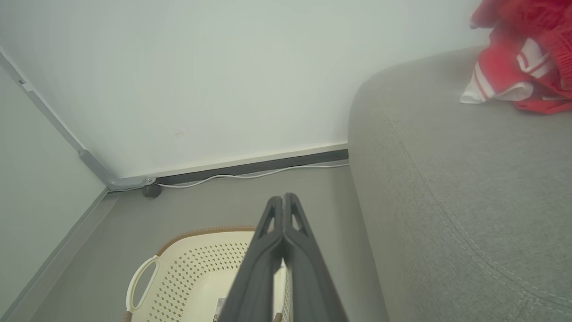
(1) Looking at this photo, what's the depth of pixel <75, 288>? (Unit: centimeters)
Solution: 64.9cm
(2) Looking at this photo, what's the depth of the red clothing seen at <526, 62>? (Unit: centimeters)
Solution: 25.8cm
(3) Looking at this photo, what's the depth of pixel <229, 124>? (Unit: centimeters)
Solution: 79.9cm
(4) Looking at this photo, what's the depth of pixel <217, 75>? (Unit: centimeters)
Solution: 69.8cm
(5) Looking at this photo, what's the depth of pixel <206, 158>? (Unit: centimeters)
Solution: 89.7cm
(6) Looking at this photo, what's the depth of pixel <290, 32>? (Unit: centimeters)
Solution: 62.5cm
